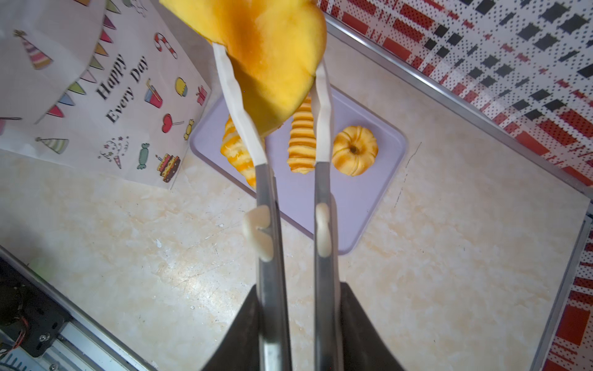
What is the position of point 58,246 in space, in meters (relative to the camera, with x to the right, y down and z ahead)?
(-0.448, 0.112, 0.386)

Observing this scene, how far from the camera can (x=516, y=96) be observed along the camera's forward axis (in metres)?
0.43

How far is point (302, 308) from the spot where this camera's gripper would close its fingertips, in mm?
332

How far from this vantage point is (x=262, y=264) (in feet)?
0.24

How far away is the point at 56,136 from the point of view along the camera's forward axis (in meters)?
0.20

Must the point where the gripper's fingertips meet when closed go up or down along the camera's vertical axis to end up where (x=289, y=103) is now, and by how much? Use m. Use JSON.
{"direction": "up", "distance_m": 0.091}

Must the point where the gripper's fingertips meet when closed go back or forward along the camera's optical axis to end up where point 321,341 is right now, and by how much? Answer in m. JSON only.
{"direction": "back", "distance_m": 0.027}

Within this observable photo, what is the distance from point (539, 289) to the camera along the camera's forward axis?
0.40 metres

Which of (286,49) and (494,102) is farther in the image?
(494,102)

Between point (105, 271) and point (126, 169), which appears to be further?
point (105, 271)

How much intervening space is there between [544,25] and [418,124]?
0.689ft

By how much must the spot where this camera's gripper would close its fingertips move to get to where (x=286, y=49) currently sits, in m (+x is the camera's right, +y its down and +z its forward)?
(-0.007, -0.115, 0.012)

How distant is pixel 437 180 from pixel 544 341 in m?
0.33

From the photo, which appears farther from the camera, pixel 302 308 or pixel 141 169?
pixel 302 308

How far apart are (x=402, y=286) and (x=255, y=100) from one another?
42.4 centimetres

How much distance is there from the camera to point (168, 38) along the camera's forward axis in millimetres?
303

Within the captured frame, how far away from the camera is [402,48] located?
0.49 meters

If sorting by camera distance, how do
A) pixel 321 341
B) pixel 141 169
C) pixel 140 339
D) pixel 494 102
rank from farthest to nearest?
pixel 494 102 > pixel 140 339 > pixel 141 169 > pixel 321 341

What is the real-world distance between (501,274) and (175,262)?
2.054 feet

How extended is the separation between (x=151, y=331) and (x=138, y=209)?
0.21 meters

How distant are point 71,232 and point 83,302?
4.77 inches

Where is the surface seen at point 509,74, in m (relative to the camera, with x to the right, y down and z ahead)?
(0.412, -0.196, 0.405)

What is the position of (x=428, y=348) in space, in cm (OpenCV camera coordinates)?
(23.8, 28.5, 38.0)

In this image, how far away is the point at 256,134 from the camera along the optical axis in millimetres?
95

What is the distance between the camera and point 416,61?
1.607 ft

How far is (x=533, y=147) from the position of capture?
1.544ft

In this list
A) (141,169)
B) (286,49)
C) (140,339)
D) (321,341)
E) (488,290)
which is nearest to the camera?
(321,341)
